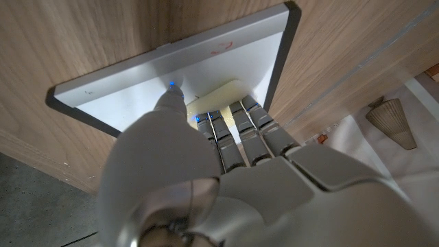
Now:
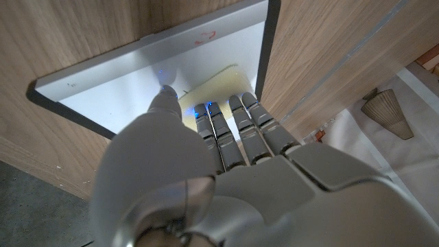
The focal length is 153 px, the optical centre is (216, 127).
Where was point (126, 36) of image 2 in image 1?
[143, 45]
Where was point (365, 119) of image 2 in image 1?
[369, 126]
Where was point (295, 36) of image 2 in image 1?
[310, 47]
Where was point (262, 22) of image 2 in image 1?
[280, 32]
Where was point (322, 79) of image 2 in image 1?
[331, 87]
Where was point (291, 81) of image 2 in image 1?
[300, 88]
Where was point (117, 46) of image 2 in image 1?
[133, 54]
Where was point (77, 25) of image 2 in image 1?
[96, 34]
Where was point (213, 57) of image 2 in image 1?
[227, 66]
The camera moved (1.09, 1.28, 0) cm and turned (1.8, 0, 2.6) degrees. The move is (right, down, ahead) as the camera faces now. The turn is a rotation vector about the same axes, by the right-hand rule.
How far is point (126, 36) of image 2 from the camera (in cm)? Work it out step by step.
In image 1: (143, 45)
Lens distortion: small, but non-square pixels can throw off triangulation
Depth ~ 11.3 cm
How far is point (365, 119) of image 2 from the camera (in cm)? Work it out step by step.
In image 1: (369, 126)
Lens distortion: small
With the camera's turn undone = (369, 126) rotated by (-1.8, 0, -2.6) degrees = (369, 124)
Parallax in y = 124 - 119 = 5 px, too small to triangulate
Depth ~ 43.8 cm
